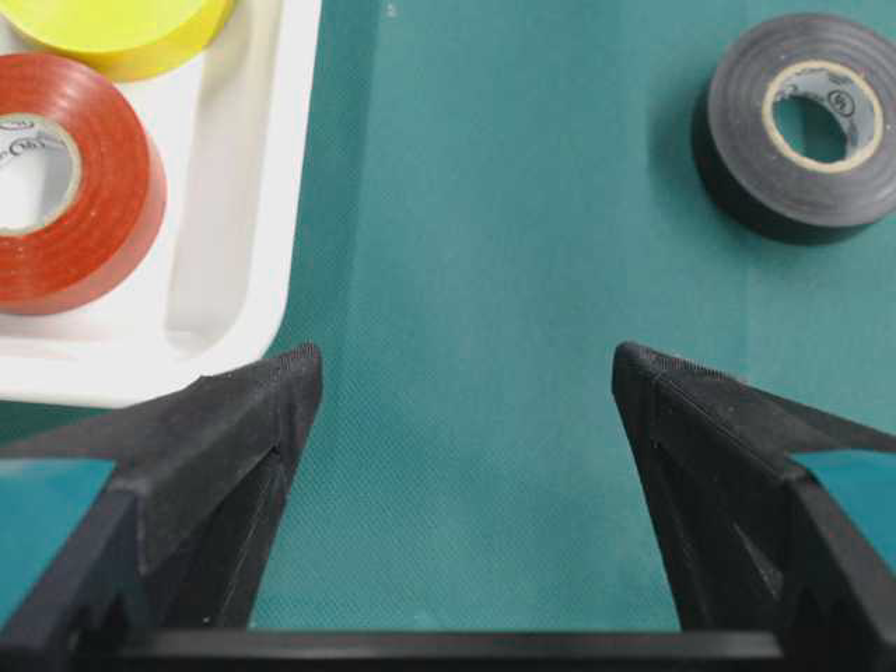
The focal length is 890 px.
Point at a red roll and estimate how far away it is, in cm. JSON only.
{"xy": [66, 262], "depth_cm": 24.7}
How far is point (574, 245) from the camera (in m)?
0.274
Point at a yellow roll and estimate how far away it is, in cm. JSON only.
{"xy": [129, 41], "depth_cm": 26.2}
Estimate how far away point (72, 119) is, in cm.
25.5
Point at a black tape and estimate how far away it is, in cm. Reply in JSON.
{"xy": [798, 203], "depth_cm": 26.1}
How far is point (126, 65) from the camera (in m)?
0.269
